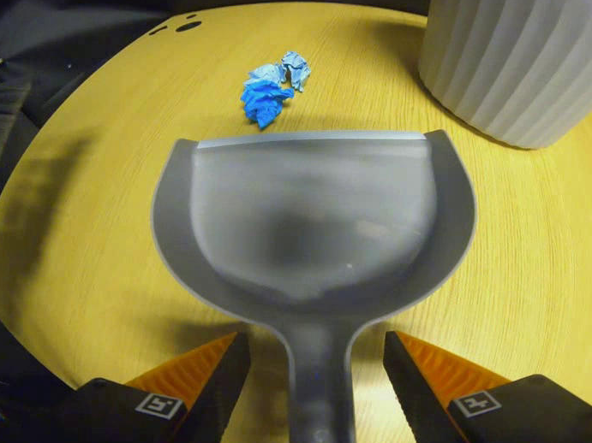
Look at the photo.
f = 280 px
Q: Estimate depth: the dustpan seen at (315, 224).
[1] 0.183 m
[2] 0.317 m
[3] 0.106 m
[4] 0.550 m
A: 1
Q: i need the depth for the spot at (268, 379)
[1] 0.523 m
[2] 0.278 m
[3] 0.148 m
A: 3
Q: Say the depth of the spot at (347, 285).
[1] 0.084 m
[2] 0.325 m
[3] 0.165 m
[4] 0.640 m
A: 3
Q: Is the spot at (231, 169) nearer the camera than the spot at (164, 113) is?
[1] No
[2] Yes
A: 2
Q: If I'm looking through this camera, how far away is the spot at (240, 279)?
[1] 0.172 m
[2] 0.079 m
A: 1
